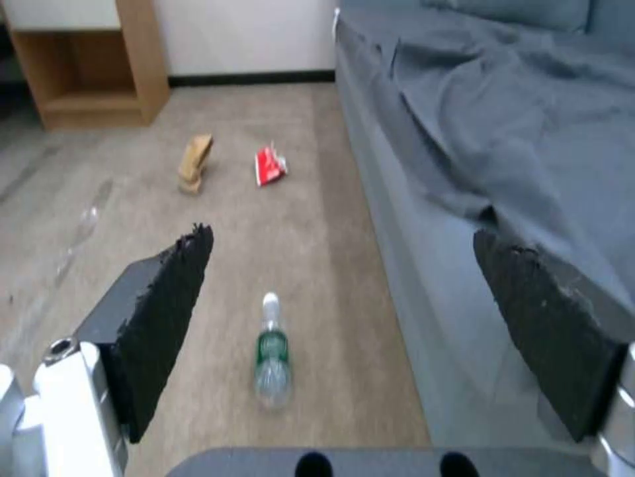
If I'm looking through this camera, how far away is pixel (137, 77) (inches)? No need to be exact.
50 in.
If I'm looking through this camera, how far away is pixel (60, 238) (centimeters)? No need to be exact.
84 cm.
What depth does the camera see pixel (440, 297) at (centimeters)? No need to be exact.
37 cm.
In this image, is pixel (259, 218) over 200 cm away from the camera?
No.
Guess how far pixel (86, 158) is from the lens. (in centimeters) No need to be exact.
115 cm.
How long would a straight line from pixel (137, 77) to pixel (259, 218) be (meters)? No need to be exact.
0.79 m.
